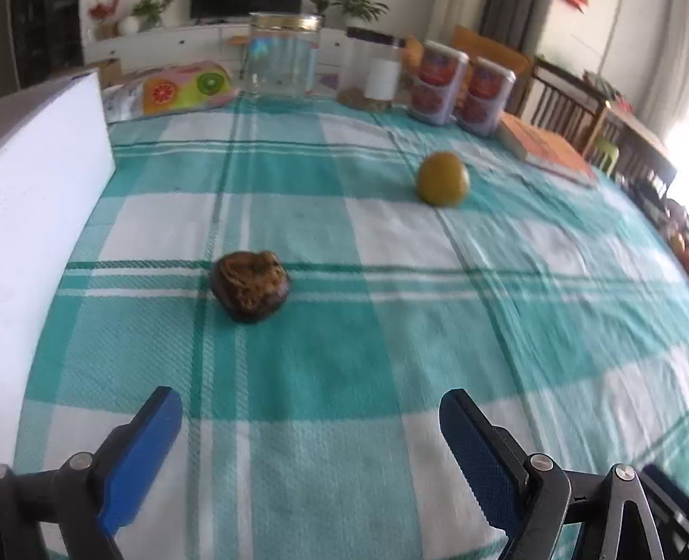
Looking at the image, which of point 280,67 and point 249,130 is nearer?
point 249,130

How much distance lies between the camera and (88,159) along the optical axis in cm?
18.8

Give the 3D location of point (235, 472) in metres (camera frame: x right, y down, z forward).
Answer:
(-0.045, 0.082, 0.120)

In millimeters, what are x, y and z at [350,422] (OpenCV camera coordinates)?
(4, 66, 147)

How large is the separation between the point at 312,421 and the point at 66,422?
123 millimetres

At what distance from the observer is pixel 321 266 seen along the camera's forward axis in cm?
20.9

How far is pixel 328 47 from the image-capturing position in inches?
84.40

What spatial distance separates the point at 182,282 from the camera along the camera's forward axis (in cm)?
18.0

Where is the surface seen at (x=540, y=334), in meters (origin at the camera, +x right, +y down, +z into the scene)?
(0.142, 0.037, 0.210)

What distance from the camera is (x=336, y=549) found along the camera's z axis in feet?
0.35

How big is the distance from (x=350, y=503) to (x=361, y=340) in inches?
3.33

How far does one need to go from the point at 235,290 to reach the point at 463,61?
0.43 metres

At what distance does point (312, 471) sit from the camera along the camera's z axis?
12.8 centimetres

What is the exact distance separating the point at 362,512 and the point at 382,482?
1.7cm

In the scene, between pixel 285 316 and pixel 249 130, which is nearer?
pixel 285 316

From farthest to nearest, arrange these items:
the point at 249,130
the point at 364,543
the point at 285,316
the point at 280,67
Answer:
the point at 280,67, the point at 249,130, the point at 285,316, the point at 364,543

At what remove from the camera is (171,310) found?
166 millimetres

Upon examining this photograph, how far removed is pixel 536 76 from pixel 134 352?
2.58 meters

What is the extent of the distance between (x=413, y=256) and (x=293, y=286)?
0.291 ft

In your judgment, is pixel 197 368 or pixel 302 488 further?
pixel 197 368

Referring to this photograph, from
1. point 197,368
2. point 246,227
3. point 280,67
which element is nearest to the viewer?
point 197,368

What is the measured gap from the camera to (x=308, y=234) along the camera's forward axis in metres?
0.23

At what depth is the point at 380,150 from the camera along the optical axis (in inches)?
13.32
